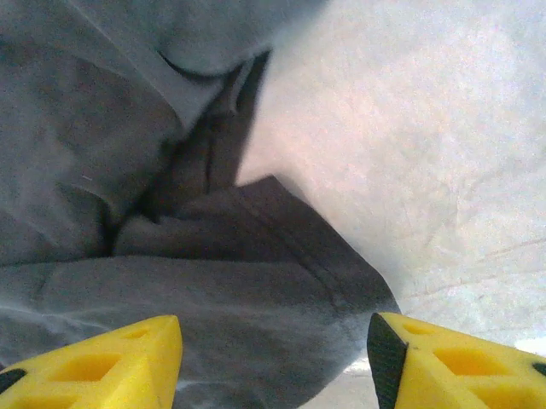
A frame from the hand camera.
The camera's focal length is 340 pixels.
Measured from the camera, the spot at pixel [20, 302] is 17.1 cm away.
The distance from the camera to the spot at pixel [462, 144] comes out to 13.6 cm.
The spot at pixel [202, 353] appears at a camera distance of 16.2 cm.
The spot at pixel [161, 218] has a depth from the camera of 17.4 cm.
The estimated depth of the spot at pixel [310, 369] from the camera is 15.4 cm.
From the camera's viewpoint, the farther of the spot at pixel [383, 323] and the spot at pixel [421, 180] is the spot at pixel [421, 180].
